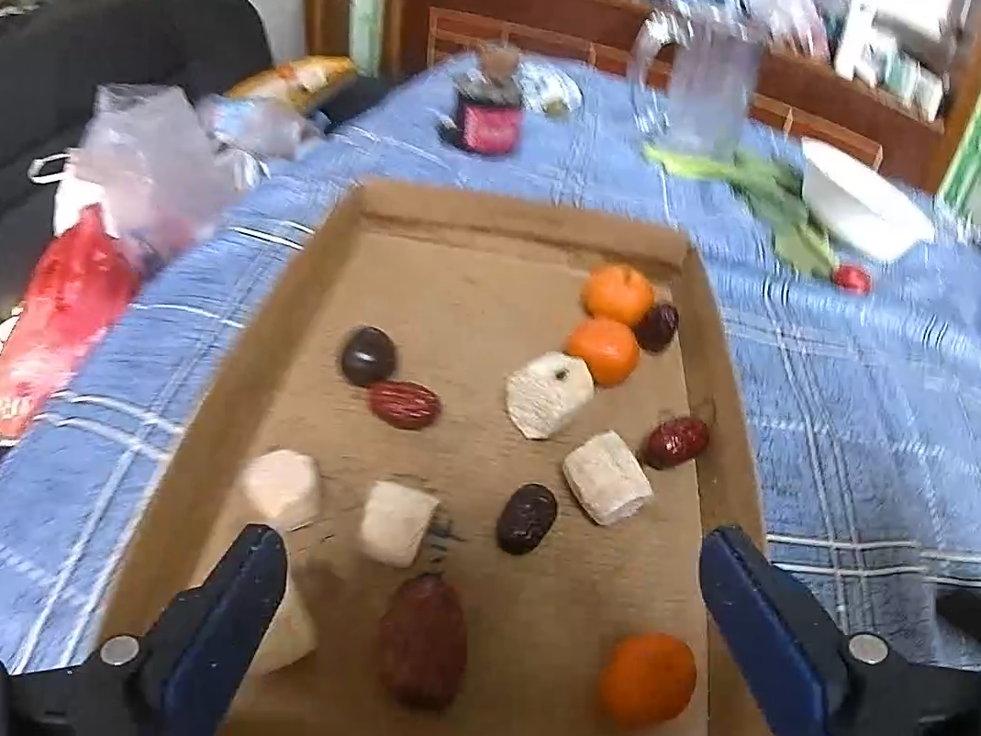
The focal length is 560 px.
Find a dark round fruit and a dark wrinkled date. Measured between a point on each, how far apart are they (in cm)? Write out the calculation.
Dark round fruit: pixel (366, 361), depth ≈ 23.9 cm
Dark wrinkled date: pixel (677, 440), depth ≈ 22.8 cm
Gap in the image plane ≈ 13.6 cm
Depth gap = 23.9 - 22.8 = 1.1 cm
Straight-line distance = √(gap in the image plane² + depth gap²) = √(13.6² + 1.1²) = 13.6 cm
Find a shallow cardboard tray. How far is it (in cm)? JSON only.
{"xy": [473, 282], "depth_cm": 31.3}
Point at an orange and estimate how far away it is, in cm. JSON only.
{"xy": [646, 684], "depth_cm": 14.8}
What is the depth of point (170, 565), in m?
0.165
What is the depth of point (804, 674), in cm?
6.2
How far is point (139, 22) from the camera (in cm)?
76.9
